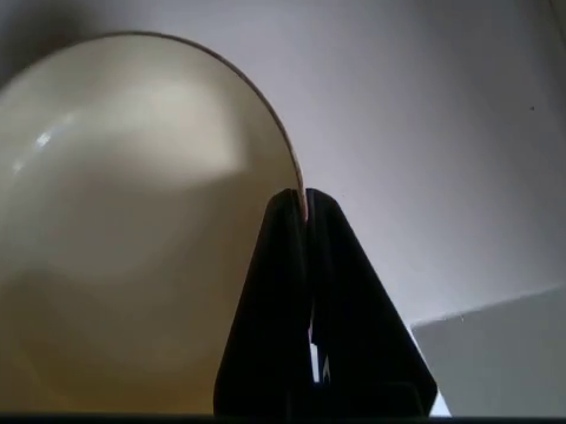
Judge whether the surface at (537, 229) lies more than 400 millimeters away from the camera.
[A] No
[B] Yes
A

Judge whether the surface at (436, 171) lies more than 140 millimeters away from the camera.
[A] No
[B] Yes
B

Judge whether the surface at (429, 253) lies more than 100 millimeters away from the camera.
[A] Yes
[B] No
A

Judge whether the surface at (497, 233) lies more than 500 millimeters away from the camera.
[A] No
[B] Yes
A

